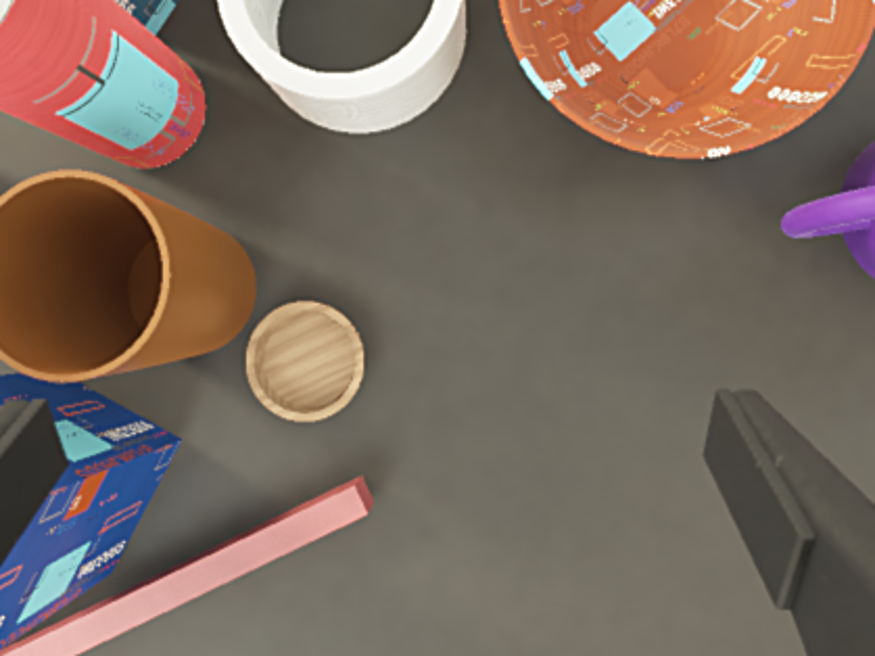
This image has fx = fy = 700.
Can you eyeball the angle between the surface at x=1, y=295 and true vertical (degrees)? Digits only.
1
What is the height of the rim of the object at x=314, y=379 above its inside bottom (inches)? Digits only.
0.3
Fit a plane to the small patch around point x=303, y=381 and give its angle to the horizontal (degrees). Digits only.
0
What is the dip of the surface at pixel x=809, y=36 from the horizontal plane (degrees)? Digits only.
53
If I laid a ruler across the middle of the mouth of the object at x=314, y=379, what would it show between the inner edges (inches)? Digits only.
1.7
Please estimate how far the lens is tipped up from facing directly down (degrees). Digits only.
4
